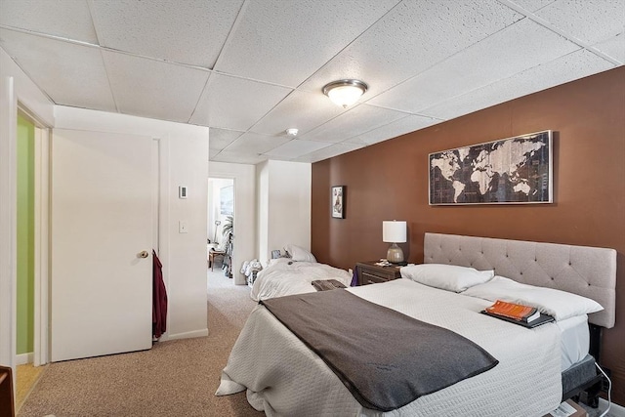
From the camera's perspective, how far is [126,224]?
2.88 meters

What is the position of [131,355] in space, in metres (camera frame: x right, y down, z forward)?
(-1.68, 1.37, 2.82)

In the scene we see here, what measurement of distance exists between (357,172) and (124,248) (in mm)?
3016

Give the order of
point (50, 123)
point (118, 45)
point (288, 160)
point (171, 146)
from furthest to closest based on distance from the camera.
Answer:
point (288, 160)
point (171, 146)
point (50, 123)
point (118, 45)

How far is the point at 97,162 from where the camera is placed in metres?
2.79

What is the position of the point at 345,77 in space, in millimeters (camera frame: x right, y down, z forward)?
(227, -906, 2107)

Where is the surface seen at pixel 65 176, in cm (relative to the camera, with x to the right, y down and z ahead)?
(-218, -29, 269)

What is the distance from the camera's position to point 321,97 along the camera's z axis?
2.47 metres

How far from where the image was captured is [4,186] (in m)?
1.81

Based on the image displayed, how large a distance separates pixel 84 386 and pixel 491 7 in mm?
3564

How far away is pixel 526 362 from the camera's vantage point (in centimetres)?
155

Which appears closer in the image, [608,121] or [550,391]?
[550,391]

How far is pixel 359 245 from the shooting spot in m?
4.35

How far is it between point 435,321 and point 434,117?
201cm

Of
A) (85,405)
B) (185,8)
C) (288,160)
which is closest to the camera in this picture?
(185,8)

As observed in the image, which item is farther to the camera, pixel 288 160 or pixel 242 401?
pixel 288 160

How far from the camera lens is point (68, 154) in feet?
8.85

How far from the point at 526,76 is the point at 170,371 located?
354cm

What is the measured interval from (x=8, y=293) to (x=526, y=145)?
3.73 m

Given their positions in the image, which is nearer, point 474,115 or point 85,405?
point 85,405

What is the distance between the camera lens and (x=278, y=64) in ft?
6.34

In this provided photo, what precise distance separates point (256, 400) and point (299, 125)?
2.51 metres

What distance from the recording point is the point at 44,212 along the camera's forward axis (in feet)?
8.74
